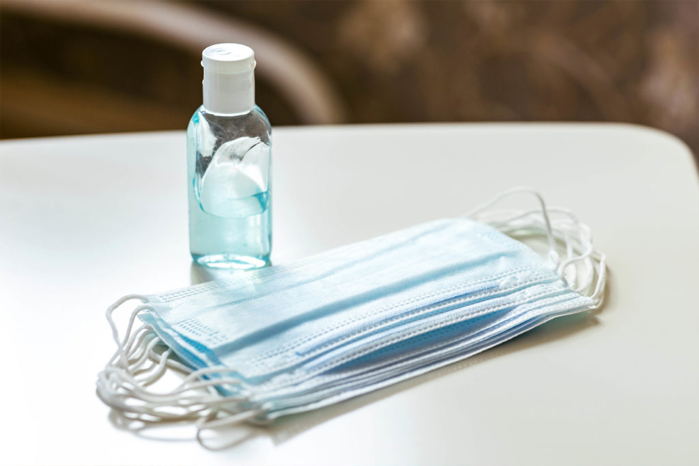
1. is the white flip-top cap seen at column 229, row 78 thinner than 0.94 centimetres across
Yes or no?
no
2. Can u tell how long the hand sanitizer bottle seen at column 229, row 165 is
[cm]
10.9 centimetres
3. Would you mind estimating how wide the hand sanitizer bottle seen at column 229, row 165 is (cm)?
4.1 centimetres
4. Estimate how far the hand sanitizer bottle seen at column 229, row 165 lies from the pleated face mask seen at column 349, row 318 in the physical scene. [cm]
10.3 centimetres
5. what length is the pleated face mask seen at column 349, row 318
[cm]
23.5 centimetres
